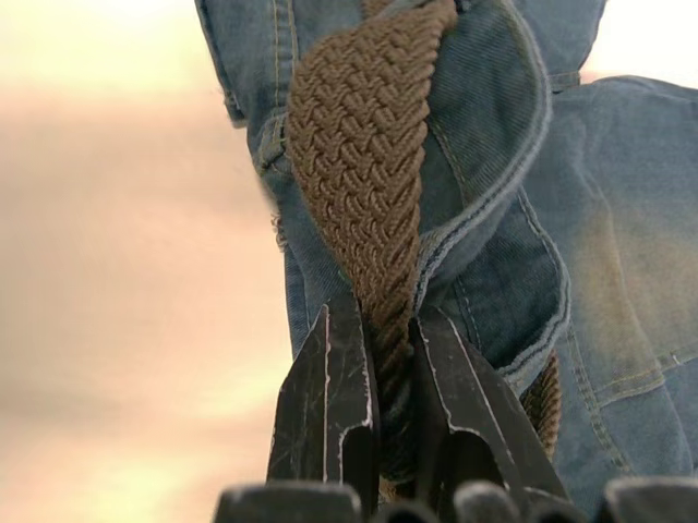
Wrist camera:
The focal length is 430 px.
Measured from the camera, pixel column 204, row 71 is 7.0 in away.
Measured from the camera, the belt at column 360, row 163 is 3.6 in away.
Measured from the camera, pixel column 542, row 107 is 4.3 in away.
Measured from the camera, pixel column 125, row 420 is 5.5 in away.
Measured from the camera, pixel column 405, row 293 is 3.2 in away.
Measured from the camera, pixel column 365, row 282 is 3.3 in away.
